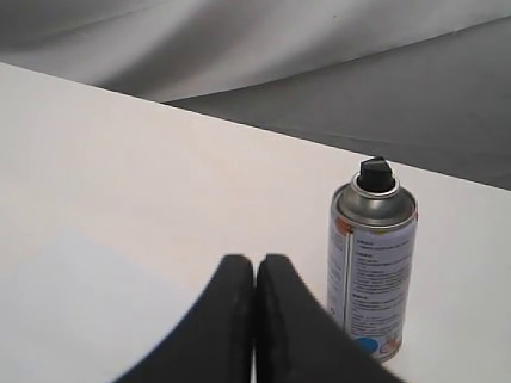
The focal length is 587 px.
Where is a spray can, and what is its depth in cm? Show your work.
Location: (370, 272)
Endpoints: (329, 256), (411, 261)
Size in pixels = √((411 − 329)² + (261 − 256)²) = 82 px
Actual size ≈ 5.9 cm
Depth = focal length × actual size ÷ size in pixels = 587 × 5.9 ÷ 82 = 42.2 cm
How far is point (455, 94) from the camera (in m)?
0.994
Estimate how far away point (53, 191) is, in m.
0.705
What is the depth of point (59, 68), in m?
1.307
